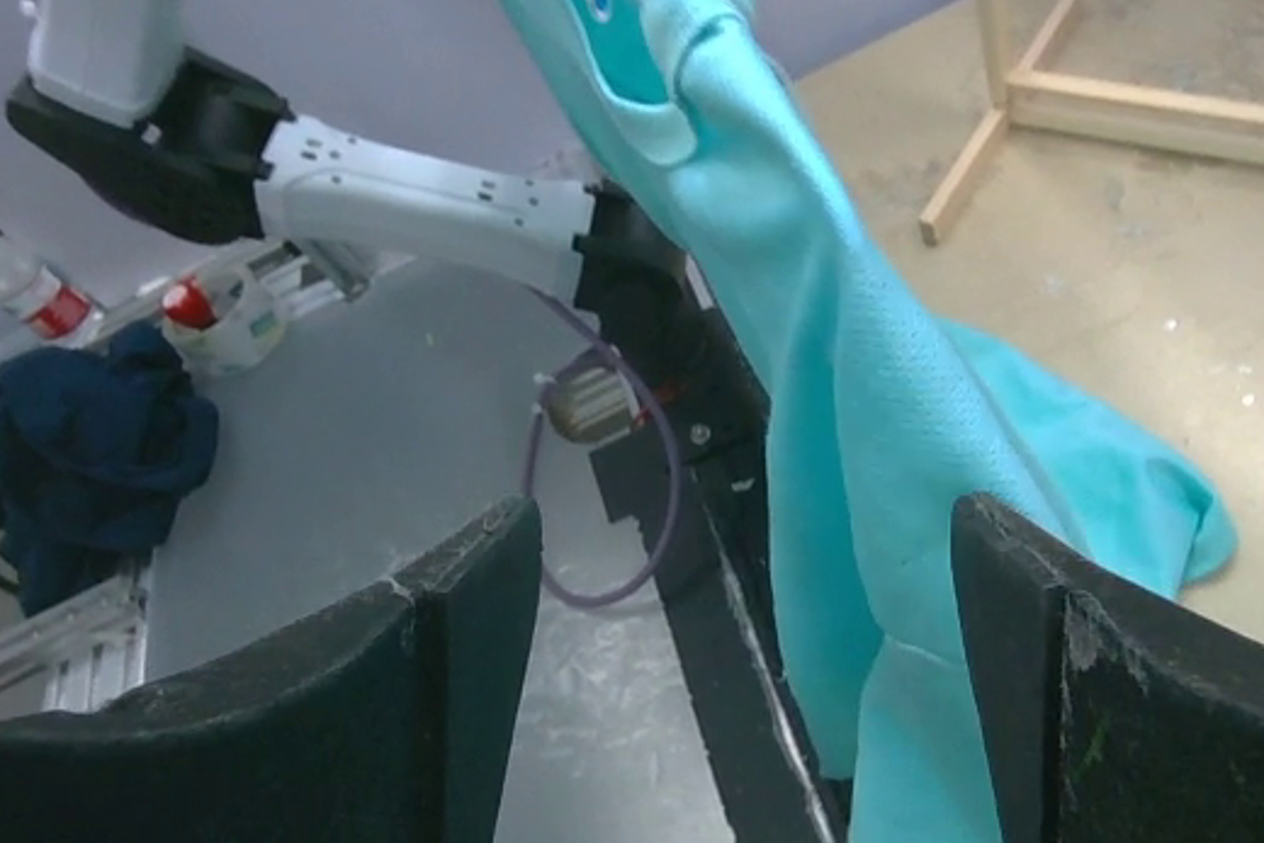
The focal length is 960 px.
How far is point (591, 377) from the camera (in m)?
0.73
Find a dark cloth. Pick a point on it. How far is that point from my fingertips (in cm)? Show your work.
Where the fingertips would meet: at (745, 510), depth ≈ 15.0 cm
Dark cloth: at (86, 445), depth ≈ 73.1 cm
Forward = object depth − fingertip depth = 73.1 − 15.0 = 58.1 cm
Right of the fingertips ≈ -51.6 cm
Down from the fingertips ≈ 1.3 cm
Distance = √(forward² + right² + down²) = √(58.1² + (-51.6)² + 1.3²) = 77.7 cm
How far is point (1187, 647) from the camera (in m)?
0.09
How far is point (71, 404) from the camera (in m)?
0.73
